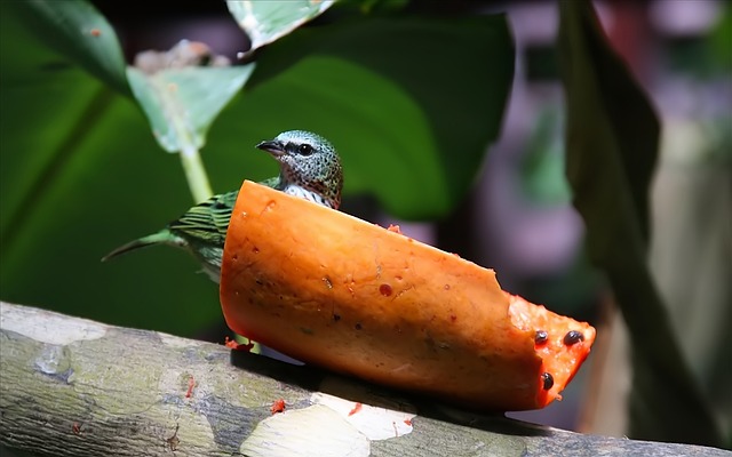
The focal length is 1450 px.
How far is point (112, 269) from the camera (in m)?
0.93
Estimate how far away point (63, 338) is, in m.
0.65
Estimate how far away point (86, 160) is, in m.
0.89
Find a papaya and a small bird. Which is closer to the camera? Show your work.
Papaya: pixel (388, 307), depth ≈ 59.5 cm
Small bird: pixel (214, 213), depth ≈ 68.7 cm
Comparison: 59.5 < 68.7
Closer to the camera: papaya
